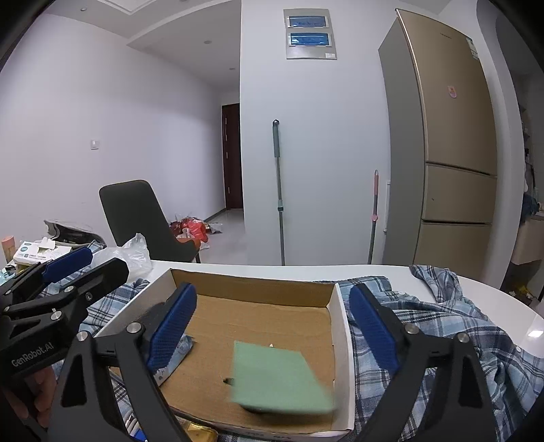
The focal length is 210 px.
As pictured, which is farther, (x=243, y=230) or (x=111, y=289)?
(x=243, y=230)

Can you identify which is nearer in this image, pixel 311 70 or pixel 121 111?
pixel 311 70

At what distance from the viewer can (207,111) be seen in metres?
3.165

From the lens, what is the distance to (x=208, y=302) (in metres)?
0.269

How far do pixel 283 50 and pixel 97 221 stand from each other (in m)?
1.948

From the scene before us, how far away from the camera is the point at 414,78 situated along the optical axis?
1.886 ft

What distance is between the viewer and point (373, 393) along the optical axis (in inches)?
5.06

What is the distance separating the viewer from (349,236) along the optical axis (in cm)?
128.7

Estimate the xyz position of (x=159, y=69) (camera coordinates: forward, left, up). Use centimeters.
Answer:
(174.0, 137.2, 193.7)

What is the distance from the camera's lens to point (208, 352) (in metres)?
0.186

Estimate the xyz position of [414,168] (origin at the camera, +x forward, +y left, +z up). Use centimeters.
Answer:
(77.6, -66.9, 27.1)

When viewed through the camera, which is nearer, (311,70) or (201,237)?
(311,70)

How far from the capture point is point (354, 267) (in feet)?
1.240

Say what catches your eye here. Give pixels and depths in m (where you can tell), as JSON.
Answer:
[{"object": "fridge", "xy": [448, 153]}, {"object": "dark chair", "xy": [139, 218], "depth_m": 0.803}, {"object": "open cardboard box", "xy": [251, 282], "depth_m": 0.264}, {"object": "green pouch", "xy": [278, 379]}, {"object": "blue plaid shirt", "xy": [441, 326]}, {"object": "mop", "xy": [278, 190], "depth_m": 1.272}]

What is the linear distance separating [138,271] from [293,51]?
145.8 cm

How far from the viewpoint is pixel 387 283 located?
300 mm

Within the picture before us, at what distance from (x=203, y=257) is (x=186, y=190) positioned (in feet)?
3.900

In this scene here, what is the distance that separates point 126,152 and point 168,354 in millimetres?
2220
